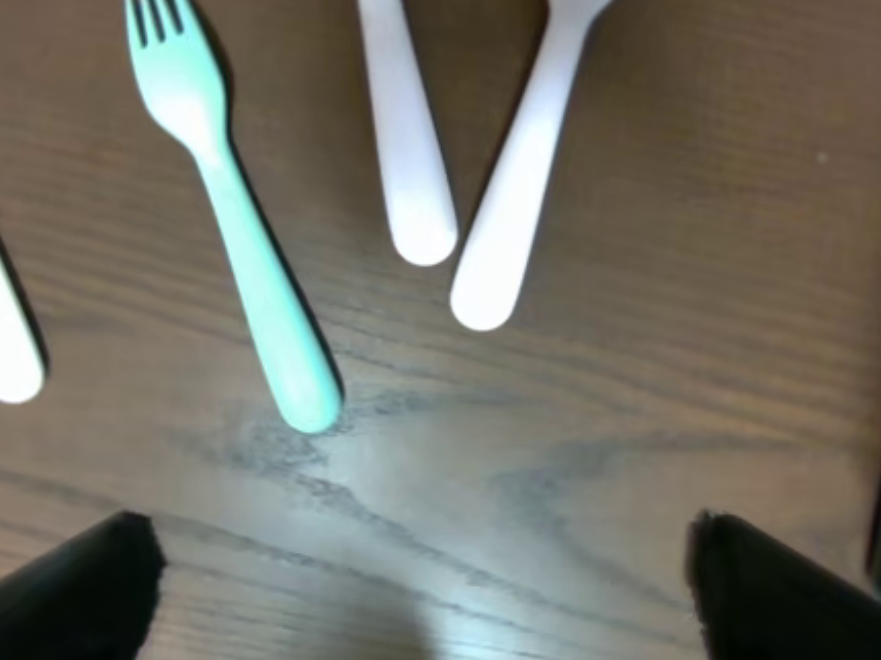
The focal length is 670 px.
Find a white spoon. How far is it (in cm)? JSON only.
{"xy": [476, 285], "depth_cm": 22.5}
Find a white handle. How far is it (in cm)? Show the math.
Pixel: (416, 187)
Endpoints: (373, 109), (425, 98)
Size in pixels = √((425 − 373)² + (109 − 98)²) = 53 px
Physical size ≈ 1.7 cm
Distance = focal length × physical size / size in pixels = 670 × 1.7 / 53 = 21.5 cm
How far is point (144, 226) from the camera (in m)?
0.228
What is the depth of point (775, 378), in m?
0.236
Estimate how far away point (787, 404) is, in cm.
23.8
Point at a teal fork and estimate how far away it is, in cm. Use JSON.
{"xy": [175, 66], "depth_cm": 20.9}
